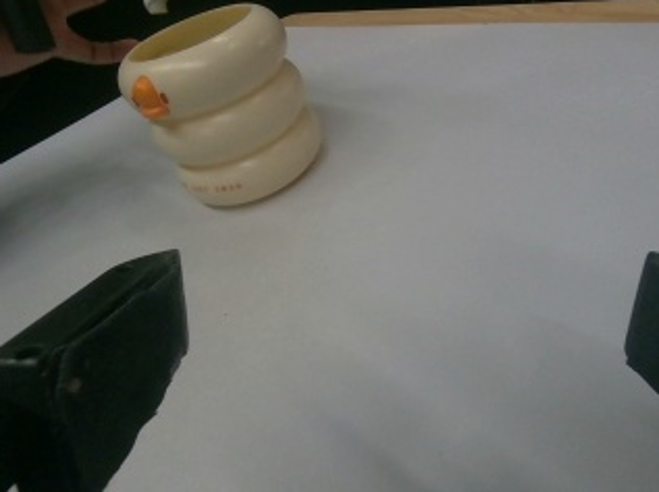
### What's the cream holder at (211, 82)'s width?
10 cm

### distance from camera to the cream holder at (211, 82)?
24 cm

